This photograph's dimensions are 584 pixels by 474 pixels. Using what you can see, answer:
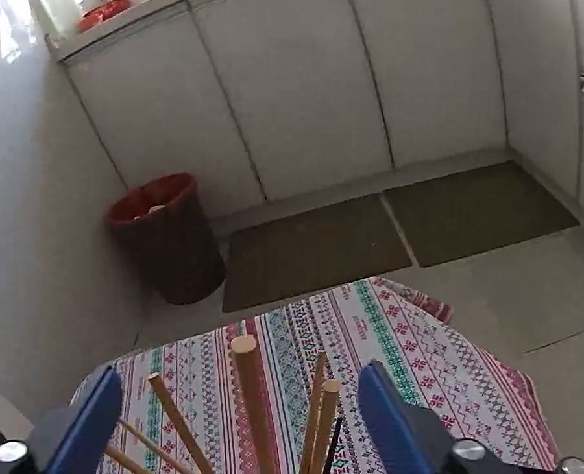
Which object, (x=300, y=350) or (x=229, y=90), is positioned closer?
(x=300, y=350)

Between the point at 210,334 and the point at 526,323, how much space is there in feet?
2.01

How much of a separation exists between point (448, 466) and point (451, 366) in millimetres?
373

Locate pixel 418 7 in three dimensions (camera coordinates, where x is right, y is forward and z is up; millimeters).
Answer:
(350, 893, 605)

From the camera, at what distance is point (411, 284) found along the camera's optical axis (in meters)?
0.88

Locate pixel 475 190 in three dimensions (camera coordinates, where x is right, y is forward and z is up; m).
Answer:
(0.547, 1.094, 0.143)

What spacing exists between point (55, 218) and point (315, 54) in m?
0.75

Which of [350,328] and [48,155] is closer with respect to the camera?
[350,328]

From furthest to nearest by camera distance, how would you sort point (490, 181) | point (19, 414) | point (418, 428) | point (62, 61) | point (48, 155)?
point (490, 181) > point (62, 61) > point (48, 155) > point (19, 414) > point (418, 428)

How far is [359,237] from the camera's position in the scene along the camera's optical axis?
3.550 feet

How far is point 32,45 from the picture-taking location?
2.568 ft

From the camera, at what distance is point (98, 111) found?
3.298ft

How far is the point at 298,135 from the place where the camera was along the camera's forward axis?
42.96 inches

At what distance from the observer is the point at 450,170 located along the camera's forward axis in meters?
1.17

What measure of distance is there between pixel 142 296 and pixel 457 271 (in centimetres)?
84.2

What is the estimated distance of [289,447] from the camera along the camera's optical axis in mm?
375

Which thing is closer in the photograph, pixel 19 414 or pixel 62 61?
pixel 19 414

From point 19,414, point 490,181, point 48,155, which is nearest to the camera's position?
point 19,414

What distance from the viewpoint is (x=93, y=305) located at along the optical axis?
0.84m

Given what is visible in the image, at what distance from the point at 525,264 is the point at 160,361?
79.9 cm

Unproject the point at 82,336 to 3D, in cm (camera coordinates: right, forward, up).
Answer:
(-45.2, 76.4, -21.4)

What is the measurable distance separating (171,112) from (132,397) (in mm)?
795

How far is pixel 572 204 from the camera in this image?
85.2 cm
